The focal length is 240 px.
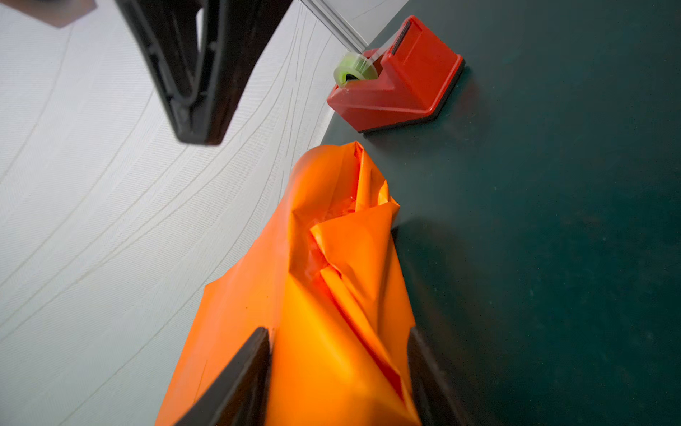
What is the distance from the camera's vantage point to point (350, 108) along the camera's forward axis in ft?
0.963

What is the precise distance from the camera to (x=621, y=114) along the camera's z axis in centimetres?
10.5

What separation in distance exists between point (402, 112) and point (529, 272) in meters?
0.174

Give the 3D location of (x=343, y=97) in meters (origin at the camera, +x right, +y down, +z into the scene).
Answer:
(0.003, -0.127, 0.281)

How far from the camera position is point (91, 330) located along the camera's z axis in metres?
0.377

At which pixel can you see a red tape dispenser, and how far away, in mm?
[400, 83], 209 mm

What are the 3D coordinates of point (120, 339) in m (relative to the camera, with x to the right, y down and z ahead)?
(-0.357, 0.192, 0.389)

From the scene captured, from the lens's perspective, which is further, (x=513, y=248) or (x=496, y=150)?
(x=496, y=150)

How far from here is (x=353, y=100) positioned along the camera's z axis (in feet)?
0.891

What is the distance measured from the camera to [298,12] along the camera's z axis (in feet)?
1.978

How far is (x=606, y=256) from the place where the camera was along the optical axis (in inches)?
3.50

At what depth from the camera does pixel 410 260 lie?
16.2cm

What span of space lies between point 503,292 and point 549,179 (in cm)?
5.6

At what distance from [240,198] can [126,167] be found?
0.190 metres

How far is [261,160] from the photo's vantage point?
51.7 centimetres

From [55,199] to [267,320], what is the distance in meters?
0.499

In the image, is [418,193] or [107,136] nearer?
[418,193]

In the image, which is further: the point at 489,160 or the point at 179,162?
the point at 179,162
